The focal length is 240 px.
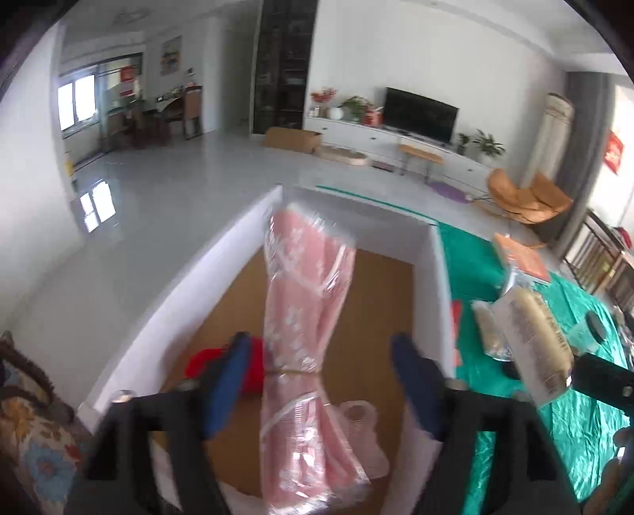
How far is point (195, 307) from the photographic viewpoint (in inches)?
11.68

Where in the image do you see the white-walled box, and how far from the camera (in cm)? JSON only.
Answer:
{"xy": [429, 277], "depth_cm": 34.3}

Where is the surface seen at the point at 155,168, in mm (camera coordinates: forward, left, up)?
(2229, 1976, 1234)

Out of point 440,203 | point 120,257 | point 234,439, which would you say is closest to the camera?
point 234,439

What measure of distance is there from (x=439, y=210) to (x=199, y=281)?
81.57 inches

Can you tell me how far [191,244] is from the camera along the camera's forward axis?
4.482 ft

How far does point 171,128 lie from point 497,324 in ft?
14.688

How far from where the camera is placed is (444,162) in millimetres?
2322

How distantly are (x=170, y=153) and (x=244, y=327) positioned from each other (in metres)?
3.442

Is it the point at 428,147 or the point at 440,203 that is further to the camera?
the point at 428,147

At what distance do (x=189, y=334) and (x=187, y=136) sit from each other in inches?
156.91

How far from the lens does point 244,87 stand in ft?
9.519

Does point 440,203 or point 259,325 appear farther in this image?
point 440,203

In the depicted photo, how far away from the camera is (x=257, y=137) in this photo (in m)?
2.976

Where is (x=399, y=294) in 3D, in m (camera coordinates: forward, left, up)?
(0.402, -0.133, -0.037)

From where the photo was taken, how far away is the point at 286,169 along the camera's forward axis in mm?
2185

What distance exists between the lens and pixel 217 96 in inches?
113.79

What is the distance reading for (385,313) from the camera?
36.9 centimetres
